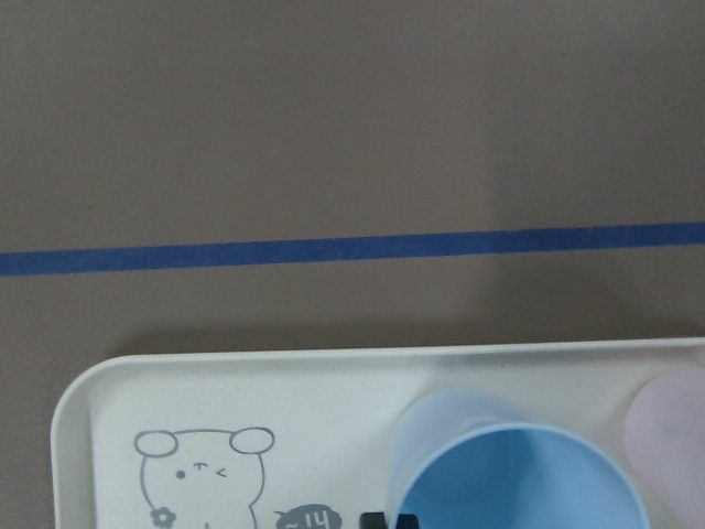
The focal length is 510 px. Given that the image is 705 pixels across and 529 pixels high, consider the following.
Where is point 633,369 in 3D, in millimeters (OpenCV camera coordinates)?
(124, 45, 225)

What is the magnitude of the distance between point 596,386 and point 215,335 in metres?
0.170

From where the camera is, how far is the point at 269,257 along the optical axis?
0.221m

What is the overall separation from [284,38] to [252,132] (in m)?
0.042

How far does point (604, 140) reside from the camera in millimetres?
224

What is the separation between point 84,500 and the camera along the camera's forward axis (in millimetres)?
220

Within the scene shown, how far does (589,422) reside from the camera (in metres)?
0.228

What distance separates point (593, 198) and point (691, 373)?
0.274 ft

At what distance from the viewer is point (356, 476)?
227mm

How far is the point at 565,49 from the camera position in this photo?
220mm

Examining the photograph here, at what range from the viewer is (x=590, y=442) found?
228 millimetres

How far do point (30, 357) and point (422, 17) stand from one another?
22.2 centimetres

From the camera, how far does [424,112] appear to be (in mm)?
220

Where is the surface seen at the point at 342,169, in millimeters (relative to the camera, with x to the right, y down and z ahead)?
(-5, -42, 220)

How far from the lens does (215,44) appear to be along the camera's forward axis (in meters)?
0.214

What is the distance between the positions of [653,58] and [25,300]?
0.952 feet

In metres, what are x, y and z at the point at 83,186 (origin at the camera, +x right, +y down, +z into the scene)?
(-0.114, -0.034, 0.216)

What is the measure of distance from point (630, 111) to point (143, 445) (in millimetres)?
257
